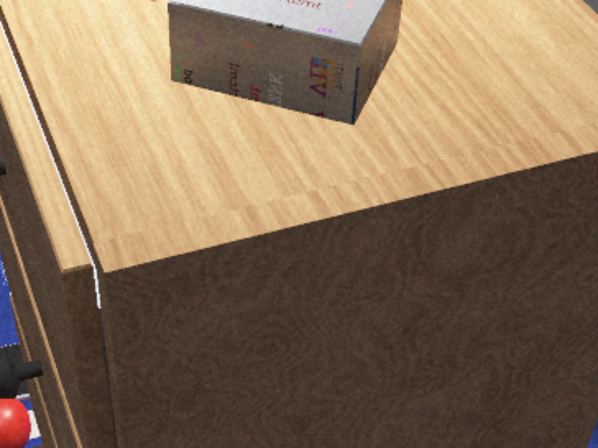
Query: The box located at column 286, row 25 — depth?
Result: about 17.5 in
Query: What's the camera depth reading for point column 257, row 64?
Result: about 18.1 in
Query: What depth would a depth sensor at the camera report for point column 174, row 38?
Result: about 18.3 in
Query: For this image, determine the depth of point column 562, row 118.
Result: about 18.6 in
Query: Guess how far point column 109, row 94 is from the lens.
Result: about 18.6 in
